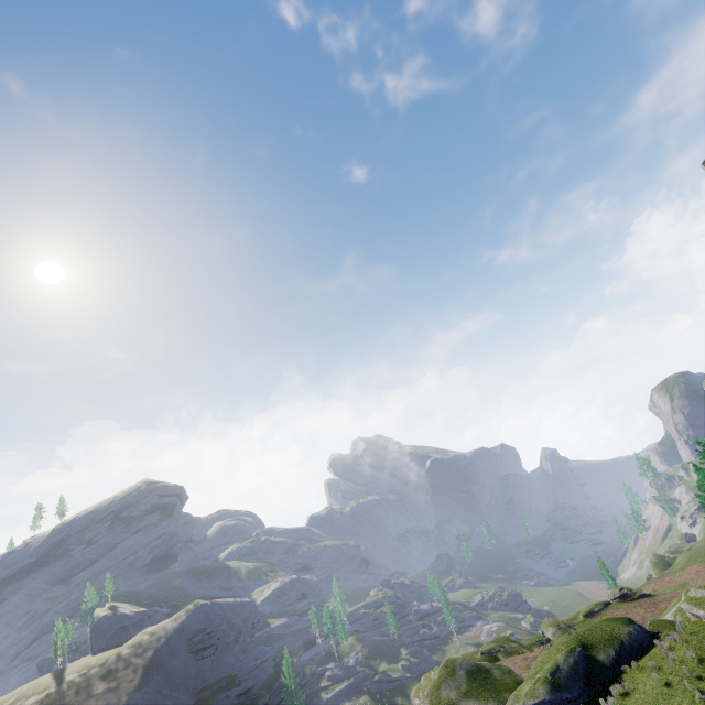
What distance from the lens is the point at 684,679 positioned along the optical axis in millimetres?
23734

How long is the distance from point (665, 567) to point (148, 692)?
113748 millimetres

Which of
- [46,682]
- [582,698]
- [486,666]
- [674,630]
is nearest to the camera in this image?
[582,698]

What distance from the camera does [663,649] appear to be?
84.8ft

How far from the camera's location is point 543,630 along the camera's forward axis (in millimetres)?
56438

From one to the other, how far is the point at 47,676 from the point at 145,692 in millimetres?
22713

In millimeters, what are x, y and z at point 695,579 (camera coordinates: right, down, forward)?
(58072, 38497, 59656)

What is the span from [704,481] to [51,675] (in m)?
127

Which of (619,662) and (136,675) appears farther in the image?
(136,675)

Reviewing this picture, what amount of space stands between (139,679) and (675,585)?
106191mm

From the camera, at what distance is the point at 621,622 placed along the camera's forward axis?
29734mm

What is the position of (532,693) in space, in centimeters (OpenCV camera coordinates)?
(1422, 2692, 2783)

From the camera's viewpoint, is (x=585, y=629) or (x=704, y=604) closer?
(x=704, y=604)

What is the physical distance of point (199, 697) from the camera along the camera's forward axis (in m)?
77.1

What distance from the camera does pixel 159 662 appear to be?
79.2 metres

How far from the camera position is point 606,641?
28969mm

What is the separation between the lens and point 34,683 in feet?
240

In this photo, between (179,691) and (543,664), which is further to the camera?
(179,691)

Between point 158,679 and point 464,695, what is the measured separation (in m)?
79.9

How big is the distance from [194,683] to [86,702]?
20.5 metres

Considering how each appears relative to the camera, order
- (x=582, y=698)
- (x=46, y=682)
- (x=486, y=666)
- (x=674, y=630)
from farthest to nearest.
(x=46, y=682) > (x=486, y=666) > (x=674, y=630) > (x=582, y=698)

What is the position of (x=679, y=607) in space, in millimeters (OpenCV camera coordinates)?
(33414, 26089, 36062)

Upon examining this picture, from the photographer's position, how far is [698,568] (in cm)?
6475
